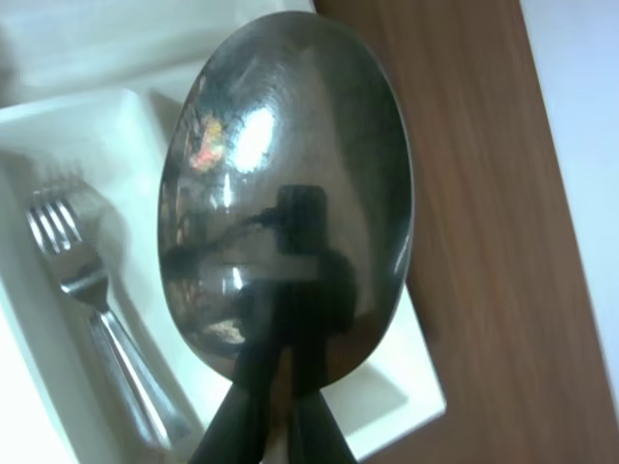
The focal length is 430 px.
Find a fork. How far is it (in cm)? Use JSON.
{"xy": [162, 424], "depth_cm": 28.4}
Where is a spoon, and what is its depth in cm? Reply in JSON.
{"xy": [286, 202], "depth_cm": 8.5}
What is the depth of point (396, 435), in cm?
28.9
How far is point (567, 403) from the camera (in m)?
0.400
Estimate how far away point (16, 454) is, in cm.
25.8
